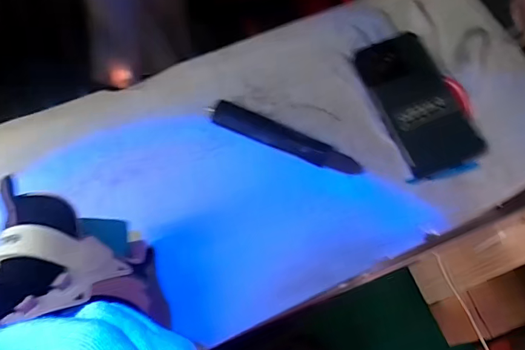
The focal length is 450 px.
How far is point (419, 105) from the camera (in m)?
0.48
